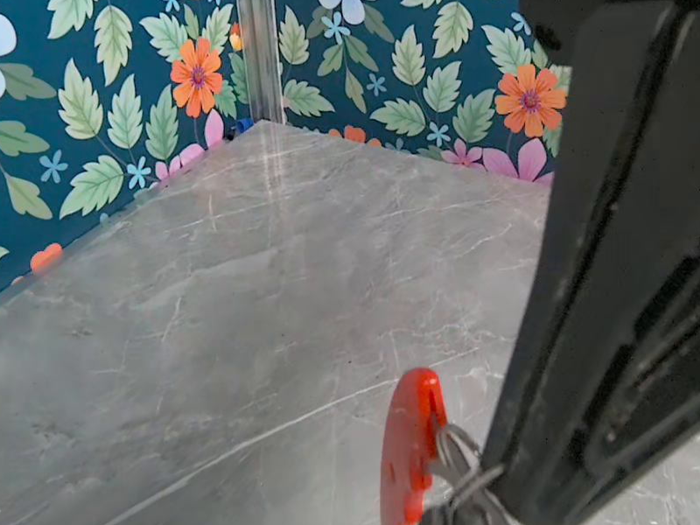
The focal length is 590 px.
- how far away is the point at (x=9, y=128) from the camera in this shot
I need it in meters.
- Approximately 0.558 m.
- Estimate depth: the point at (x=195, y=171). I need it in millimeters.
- Approximately 711 mm.
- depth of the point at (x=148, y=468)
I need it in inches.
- Roughly 16.6 in from the viewpoint.
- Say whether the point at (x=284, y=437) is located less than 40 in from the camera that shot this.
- Yes
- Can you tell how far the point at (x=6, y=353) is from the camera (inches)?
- Its depth is about 20.0 in.
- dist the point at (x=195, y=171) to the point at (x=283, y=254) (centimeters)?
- Estimated: 19.2 cm.
